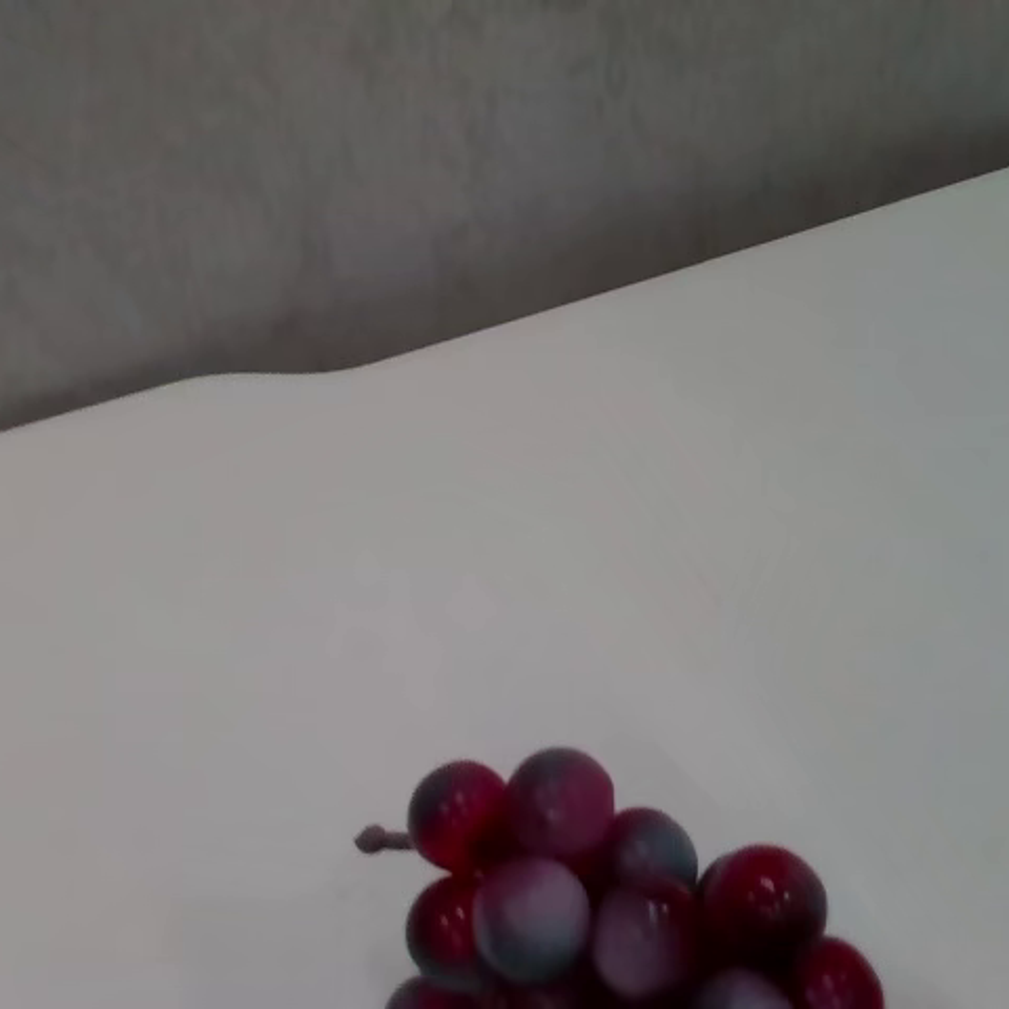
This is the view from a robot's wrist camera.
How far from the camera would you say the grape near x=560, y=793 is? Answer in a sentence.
Looking through the camera, the grape near x=560, y=793 is about 0.217 m away.
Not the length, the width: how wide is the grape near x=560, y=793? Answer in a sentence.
The grape near x=560, y=793 measures 0.018 m across.
